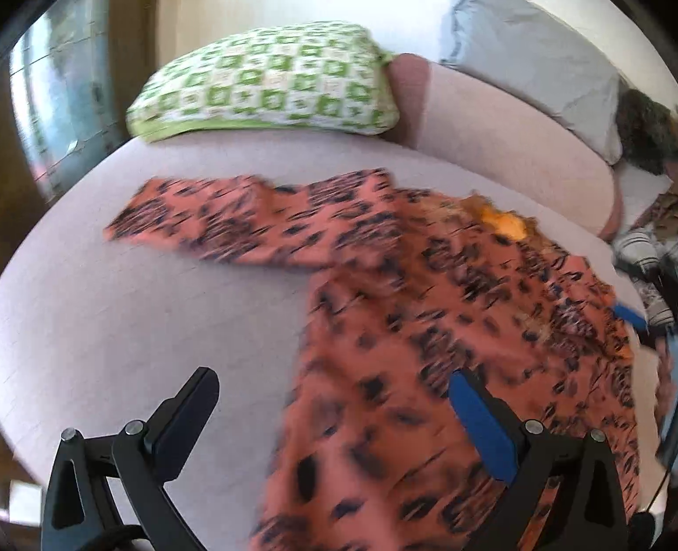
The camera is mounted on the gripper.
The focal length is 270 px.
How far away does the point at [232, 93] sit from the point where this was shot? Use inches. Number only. 13.6
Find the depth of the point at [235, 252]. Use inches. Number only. 8.8
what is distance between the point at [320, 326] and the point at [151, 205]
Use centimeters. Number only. 25.3
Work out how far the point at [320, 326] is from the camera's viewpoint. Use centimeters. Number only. 18.5
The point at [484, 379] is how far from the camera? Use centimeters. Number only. 18.2
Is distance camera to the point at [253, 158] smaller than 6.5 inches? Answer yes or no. no
